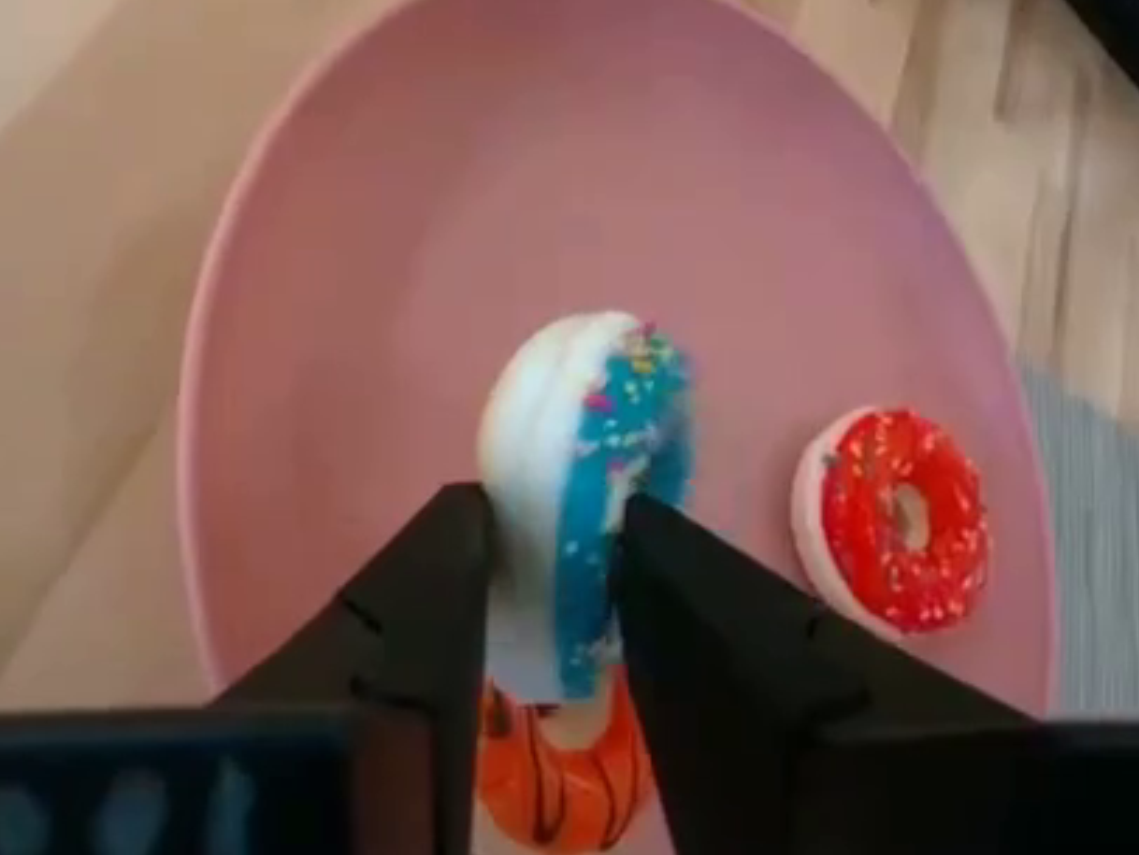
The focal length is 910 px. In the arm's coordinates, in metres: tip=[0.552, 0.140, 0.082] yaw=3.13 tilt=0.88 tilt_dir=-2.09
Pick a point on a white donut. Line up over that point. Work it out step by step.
White donut: at (584, 480)
Spot straight below the gripper: (378, 587)
Error right in the image: about -0.004 m
Error up in the image: about 0.003 m
Image right, in the arm's axes = (cos(yaw), sin(yaw)) = (cos(3.13), sin(3.13)) = (-1.000, 0.012)
Image up, in the arm's axes = (-sin(yaw), cos(yaw)) = (-0.012, -1.000)
Move = error right * image right + error up * image up = -0.004 * (-1.000, 0.012) + 0.003 * (-0.012, -1.000) = (0.004, -0.003) m
Goal = tip + move = (0.552, 0.140) + (0.004, -0.003) = (0.556, 0.137) m
Distance to move = sqrt(0.004^2 + (-0.003)^2) = 0.005 m
Lined up before the move (within 0.02 m)? 0.005 < 0.02, so yes
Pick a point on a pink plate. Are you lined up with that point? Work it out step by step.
Pink plate: at (388, 278)
Spot straight below the gripper: (378, 587)
Error right in the image: about -0.008 m
Error up in the image: about 0.049 m
Image right, in the arm's axes = (cos(yaw), sin(yaw)) = (cos(3.13), sin(3.13)) = (-1.000, 0.012)
Image up, in the arm's axes = (-sin(yaw), cos(yaw)) = (-0.012, -1.000)
Move = error right * image right + error up * image up = -0.008 * (-1.000, 0.012) + 0.049 * (-0.012, -1.000) = (0.007, -0.049) m
Goal = tip + move = (0.552, 0.140) + (0.007, -0.049) = (0.559, 0.091) m
Distance to move = sqrt(0.007^2 + (-0.049)^2) = 0.049 m
Lined up (within 0.02 m)? 0.049 >= 0.02, so no
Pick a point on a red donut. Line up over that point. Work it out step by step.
Red donut: at (896, 520)
Spot straight below the gripper: (378, 587)
Error right in the image: about 0.109 m
Error up in the image: about 0.019 m
Image right, in the arm's axes = (cos(yaw), sin(yaw)) = (cos(3.13), sin(3.13)) = (-1.000, 0.012)
Image up, in the arm's axes = (-sin(yaw), cos(yaw)) = (-0.012, -1.000)
Move = error right * image right + error up * image up = 0.109 * (-1.000, 0.012) + 0.019 * (-0.012, -1.000) = (-0.109, -0.018) m
Goal = tip + move = (0.552, 0.140) + (-0.109, -0.018) = (0.443, 0.122) m
Distance to move = sqrt((-0.109)^2 + (-0.018)^2) = 0.110 m
Lined up before the move (within 0.02 m)? 0.110 >= 0.02, so no
